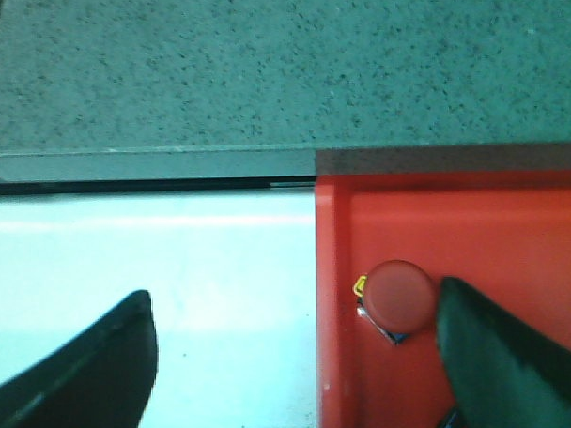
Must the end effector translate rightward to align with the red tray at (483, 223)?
Yes.
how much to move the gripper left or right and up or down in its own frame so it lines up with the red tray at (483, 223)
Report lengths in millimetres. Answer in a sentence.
Move 129 millimetres to the right and 62 millimetres down.
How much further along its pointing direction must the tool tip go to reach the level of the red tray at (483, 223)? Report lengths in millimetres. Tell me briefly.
About 199 millimetres along the axis.
